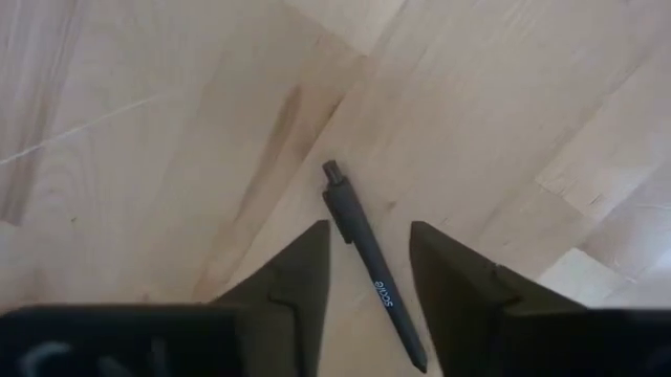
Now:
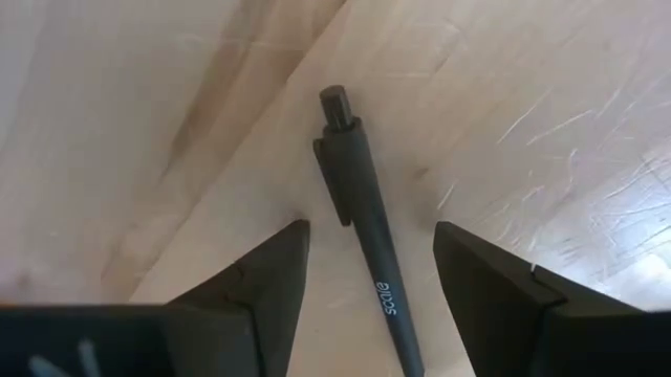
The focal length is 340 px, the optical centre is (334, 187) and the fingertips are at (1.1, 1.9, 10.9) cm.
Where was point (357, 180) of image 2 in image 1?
[351, 212]
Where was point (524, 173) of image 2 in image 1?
[459, 199]
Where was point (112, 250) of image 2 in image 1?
[201, 275]
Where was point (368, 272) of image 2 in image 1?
[368, 274]
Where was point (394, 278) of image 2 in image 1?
[386, 277]
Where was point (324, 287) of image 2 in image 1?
[340, 287]
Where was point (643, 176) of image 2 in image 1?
[541, 193]
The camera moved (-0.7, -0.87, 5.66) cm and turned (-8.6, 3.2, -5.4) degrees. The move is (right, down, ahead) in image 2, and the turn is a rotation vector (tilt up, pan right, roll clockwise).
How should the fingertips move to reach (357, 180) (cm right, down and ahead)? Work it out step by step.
Match in image 1: (351, 212)
Lens distortion: small
Without the rotation = (351, 212) rotated by (8.6, -3.2, 5.4) degrees = (332, 162)
Disparity in x = 332 - 357 = -25 px
Pixels from centre = 332 - 334 = -2 px
Depth = (focal length × move right - pixels from centre × move ahead) / disparity = (340 × (-0.7) - (-2) × 5.66) / (-25) = (-238 - (-11.32)) / (-25) = -226.68 / (-25) = 9.1 cm
Right of the camera = (x - centre x) × depth / focal length = (357 - 334) × 9.1 / 340 = 0.6 cm
Down from the camera = (y - centre y) × depth / focal length = (180 - 187) × 9.1 / 340 = -0.2 cm
Offset = (right, down, depth) - fingertips = (0.6, -0.2, 9.1) - (1.1, 1.9, 10.9) = (-0.5, -2.1, -1.8) cm
Would the fingertips close on that exact spot? no
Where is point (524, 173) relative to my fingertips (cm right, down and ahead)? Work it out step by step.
Match in image 1: (459, 199)
Lens distortion: small
Without the rotation = (459, 199) rotated by (8.6, -3.2, 5.4) degrees = (439, 159)
Disparity in x = 439 - 524 = -85 px
Pixels from centre = 439 - 334 = 105 px
Depth = (focal length × move right - pixels from centre × move ahead) / disparity = (340 × (-0.7) - 105 × 5.66) / (-85) = (-238 - 594.3) / (-85) = -832.3 / (-85) = 9.8 cm
Right of the camera = (x - centre x) × depth / focal length = (524 - 334) × 9.8 / 340 = 5.5 cm
Down from the camera = (y - centre y) × depth / focal length = (173 - 187) × 9.8 / 340 = -0.4 cm
Offset = (right, down, depth) - fingertips = (5.5, -0.4, 9.8) - (1.1, 1.9, 10.9) = (4.4, -2.3, -1.1) cm
Would the fingertips close on that exact spot? no
